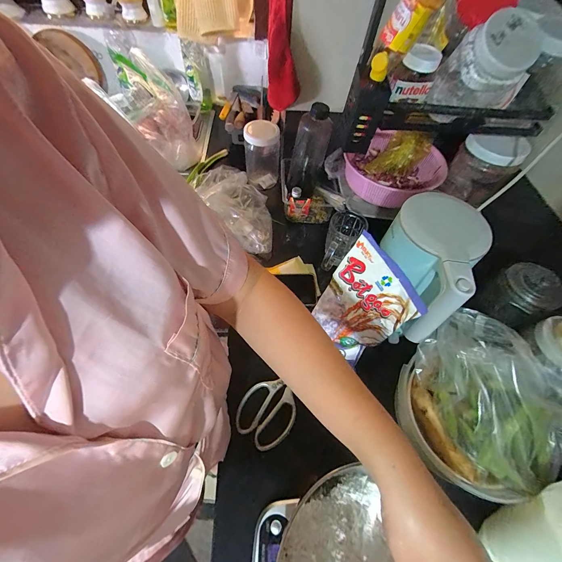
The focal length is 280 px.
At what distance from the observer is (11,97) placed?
0.134 meters

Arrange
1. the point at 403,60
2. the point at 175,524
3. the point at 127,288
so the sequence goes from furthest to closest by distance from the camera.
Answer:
the point at 403,60
the point at 175,524
the point at 127,288

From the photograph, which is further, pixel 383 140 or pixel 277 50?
pixel 383 140

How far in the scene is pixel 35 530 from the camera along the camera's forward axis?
144 millimetres

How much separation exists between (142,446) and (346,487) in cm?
31.2

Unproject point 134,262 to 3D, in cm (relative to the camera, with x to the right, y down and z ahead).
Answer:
(-9.6, -1.2, 18.4)

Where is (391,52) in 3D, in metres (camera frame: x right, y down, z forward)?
(0.169, -0.350, 0.432)

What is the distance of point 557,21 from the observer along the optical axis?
1.396 ft

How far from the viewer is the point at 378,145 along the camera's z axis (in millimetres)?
701

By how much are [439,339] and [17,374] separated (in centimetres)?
46.5

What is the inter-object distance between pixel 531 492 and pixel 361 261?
1.245 feet

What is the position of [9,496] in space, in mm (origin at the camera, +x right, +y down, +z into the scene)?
(-138, 109, 143)

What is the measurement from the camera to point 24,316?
0.444 feet

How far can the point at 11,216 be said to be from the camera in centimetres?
14.2

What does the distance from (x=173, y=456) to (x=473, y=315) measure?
44.2 cm

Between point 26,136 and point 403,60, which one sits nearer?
point 26,136

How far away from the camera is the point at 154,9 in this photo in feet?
2.817

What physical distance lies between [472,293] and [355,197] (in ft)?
1.282

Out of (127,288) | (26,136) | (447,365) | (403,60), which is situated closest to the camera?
(26,136)

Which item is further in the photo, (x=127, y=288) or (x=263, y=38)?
(x=263, y=38)

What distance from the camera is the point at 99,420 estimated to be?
0.557 ft

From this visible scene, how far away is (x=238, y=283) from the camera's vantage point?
294 mm

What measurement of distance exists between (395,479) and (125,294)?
0.238m
